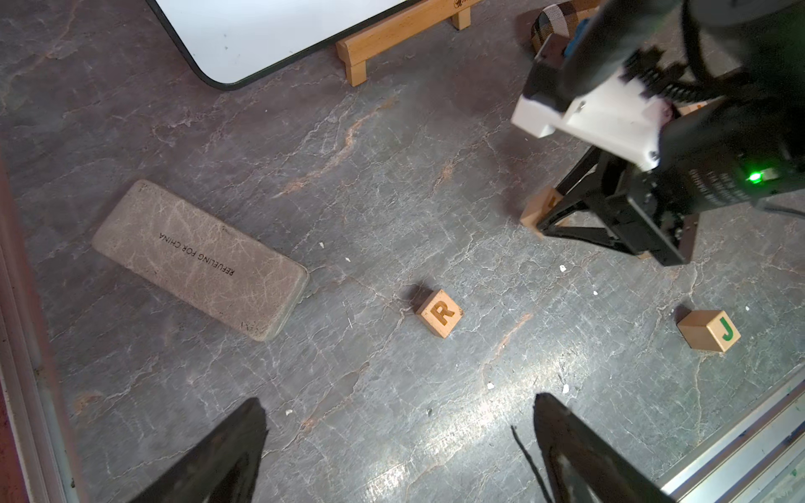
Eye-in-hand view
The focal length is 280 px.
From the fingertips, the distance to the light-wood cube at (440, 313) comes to 167 millimeters.
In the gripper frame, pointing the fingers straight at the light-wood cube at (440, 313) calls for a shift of 37 millimeters to the right and 77 millimeters down.
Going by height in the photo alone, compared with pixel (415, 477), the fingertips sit higher.
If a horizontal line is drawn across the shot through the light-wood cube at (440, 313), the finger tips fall below it.
